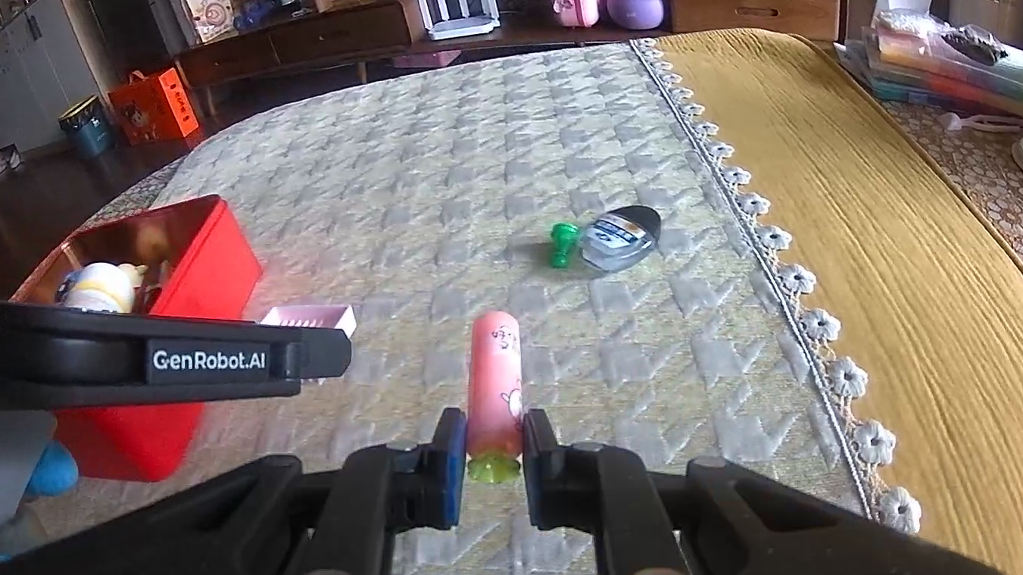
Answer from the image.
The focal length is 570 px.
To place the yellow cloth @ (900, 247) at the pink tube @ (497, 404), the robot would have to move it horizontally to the left in the image.
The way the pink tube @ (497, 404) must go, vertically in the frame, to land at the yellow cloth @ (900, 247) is up.
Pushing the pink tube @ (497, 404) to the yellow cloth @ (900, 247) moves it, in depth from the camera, farther
